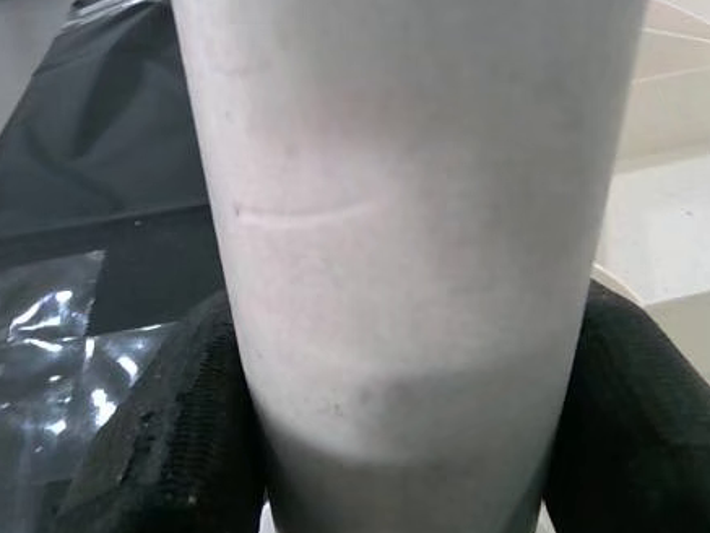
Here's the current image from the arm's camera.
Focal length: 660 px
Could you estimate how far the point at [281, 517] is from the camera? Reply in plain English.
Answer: 7.5 cm from the camera.
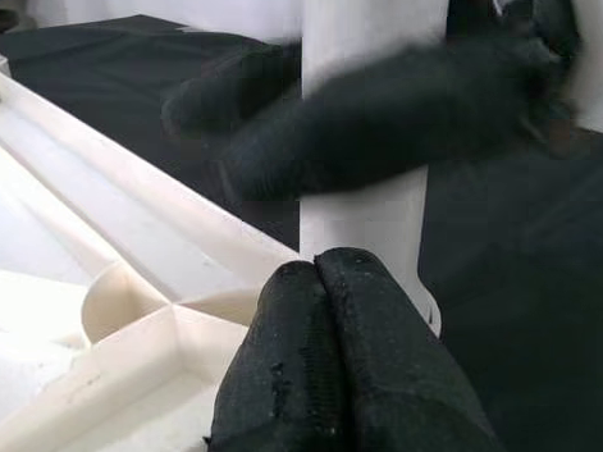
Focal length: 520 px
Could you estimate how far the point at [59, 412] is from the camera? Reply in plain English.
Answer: 17.5 cm from the camera.
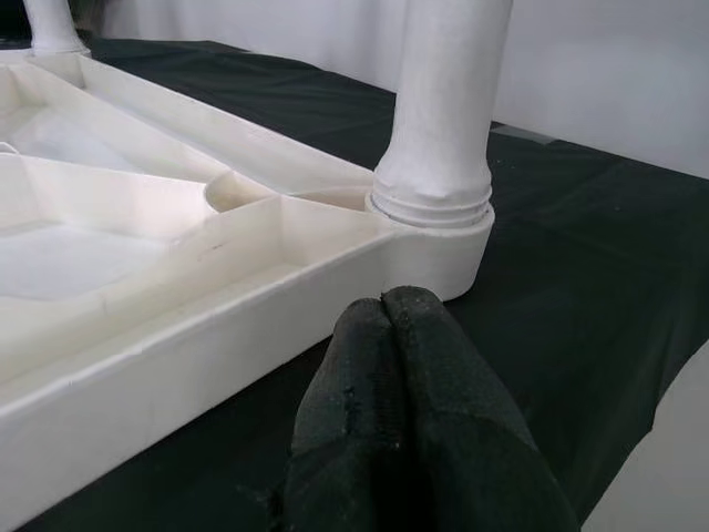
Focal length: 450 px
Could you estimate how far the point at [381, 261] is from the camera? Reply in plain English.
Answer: 18.6 cm from the camera.
